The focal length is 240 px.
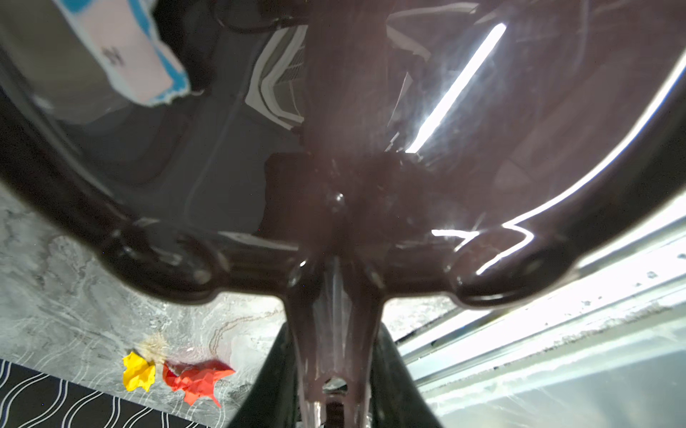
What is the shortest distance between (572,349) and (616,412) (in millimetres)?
84

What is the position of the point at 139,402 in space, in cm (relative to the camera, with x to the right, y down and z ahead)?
(-29.8, 28.2, 36.2)

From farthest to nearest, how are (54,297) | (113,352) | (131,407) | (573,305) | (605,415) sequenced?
(131,407), (113,352), (54,297), (605,415), (573,305)

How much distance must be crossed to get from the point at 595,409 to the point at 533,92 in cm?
22.4

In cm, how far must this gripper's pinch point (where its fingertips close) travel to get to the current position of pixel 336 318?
3.8

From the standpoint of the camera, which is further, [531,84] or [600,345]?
[600,345]

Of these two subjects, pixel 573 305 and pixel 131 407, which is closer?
pixel 573 305

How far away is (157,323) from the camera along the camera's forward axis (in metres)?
0.196

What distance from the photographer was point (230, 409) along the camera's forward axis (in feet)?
1.041

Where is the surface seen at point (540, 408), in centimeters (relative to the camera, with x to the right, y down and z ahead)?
(14.5, 13.7, 17.2)

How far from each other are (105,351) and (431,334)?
13.03 inches

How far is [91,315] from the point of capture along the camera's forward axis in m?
0.206

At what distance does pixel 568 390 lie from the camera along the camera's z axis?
5.97 inches

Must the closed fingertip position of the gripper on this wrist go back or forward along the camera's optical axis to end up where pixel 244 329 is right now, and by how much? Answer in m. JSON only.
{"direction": "forward", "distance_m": 0.085}

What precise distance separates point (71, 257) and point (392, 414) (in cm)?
21.7

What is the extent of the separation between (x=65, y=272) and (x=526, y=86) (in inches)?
10.77

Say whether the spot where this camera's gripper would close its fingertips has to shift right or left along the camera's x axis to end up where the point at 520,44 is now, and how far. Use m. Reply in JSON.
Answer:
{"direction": "right", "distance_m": 0.040}

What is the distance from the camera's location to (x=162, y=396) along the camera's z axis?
327mm

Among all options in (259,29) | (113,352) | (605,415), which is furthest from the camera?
(113,352)

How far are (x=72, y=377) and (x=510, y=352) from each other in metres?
0.533

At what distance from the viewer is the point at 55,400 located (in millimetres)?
378

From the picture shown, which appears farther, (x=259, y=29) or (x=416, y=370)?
(x=416, y=370)

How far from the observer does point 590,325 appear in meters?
0.120

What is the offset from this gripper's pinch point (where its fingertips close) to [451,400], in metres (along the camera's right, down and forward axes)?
(0.090, 0.094, 0.093)

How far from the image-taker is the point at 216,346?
0.205 metres

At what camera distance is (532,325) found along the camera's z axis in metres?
0.126

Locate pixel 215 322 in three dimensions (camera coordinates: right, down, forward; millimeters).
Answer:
(-92, 84, 180)
